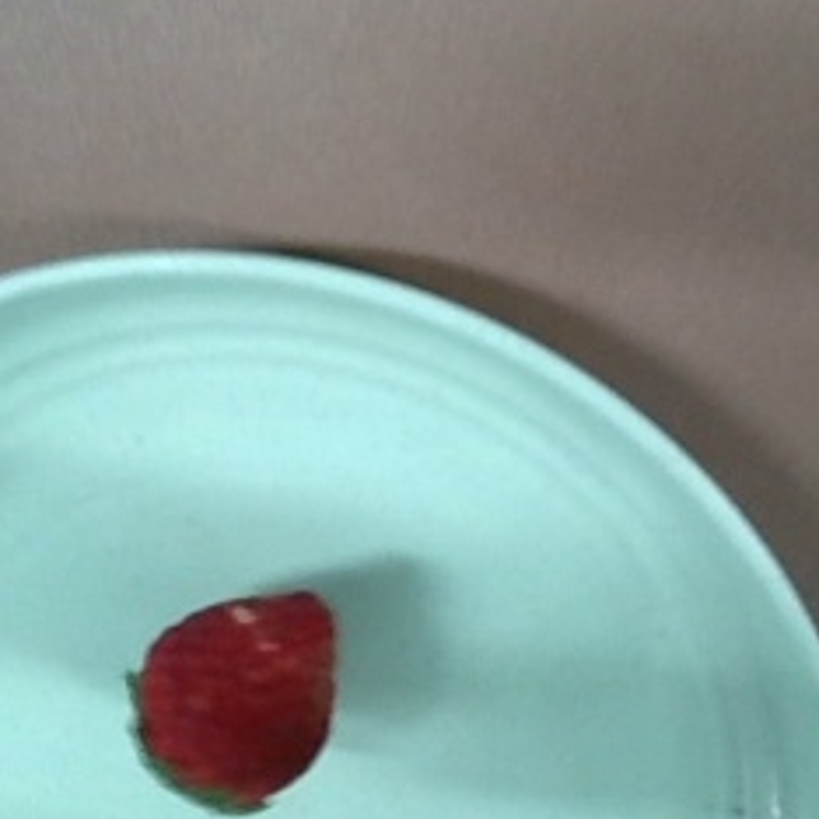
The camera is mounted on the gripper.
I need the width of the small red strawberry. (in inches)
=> about 1.1 in
